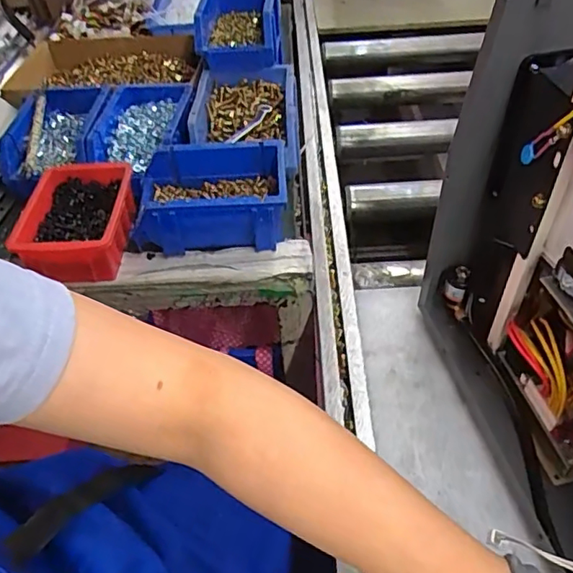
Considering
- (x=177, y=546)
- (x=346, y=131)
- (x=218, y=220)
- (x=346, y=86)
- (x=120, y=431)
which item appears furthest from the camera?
(x=346, y=86)

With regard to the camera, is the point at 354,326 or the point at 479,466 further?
the point at 354,326

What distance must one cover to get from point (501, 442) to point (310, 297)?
22.7cm

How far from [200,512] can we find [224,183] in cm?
34.0

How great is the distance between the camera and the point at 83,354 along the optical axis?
0.280 meters

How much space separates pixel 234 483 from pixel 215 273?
27.4 centimetres

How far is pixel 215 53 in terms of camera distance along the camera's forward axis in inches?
27.96

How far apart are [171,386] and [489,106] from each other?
32.1cm

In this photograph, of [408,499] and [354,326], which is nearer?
[408,499]

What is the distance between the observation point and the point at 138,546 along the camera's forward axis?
44.2 centimetres

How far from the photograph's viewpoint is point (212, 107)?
2.293 ft

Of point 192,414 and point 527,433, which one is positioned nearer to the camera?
point 192,414

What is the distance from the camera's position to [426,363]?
1.632 feet

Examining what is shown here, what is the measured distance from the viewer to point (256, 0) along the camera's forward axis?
2.613 feet

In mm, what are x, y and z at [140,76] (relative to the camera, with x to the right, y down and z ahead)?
(-215, -309, 807)

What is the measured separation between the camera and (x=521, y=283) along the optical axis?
42.0 cm

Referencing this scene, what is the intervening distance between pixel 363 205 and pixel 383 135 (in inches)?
6.05

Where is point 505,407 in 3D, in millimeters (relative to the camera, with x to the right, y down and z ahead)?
(184, 101, 452)

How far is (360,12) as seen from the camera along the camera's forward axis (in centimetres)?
114.1

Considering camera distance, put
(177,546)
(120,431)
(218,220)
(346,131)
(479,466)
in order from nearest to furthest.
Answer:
(120,431) < (479,466) < (177,546) < (218,220) < (346,131)

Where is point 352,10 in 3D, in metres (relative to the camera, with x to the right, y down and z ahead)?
(0.139, -0.582, 1.148)

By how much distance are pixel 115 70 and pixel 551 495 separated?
770 millimetres

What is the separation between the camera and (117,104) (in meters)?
0.711
